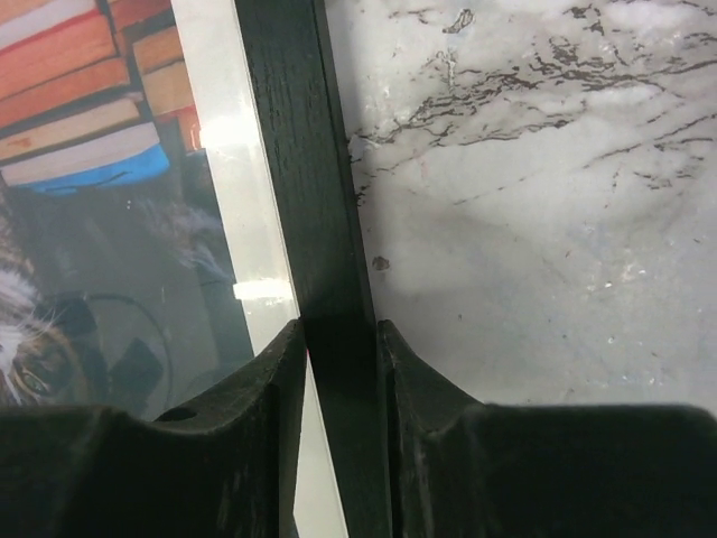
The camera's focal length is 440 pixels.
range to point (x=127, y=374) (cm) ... 19.8
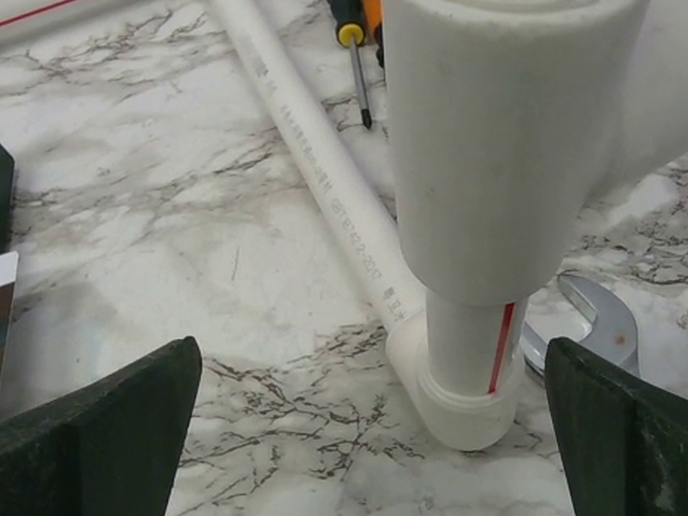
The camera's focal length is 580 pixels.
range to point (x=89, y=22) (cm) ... 40.8
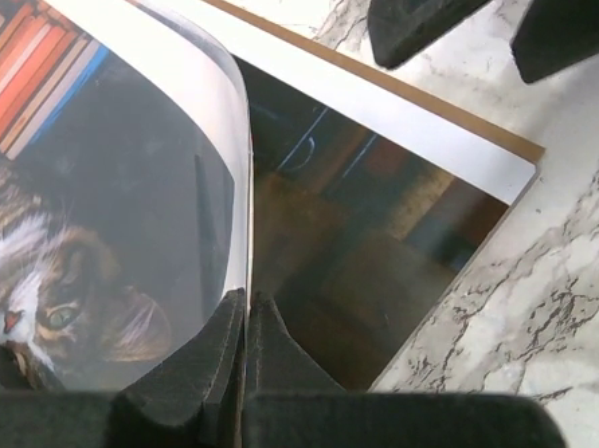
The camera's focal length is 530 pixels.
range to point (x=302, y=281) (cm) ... 19.7
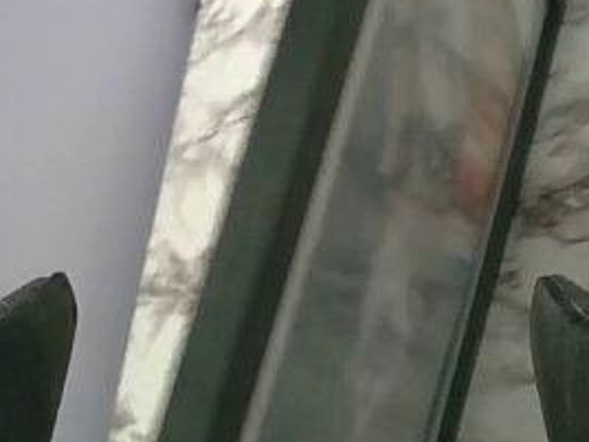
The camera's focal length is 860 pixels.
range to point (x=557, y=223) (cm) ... 49.8
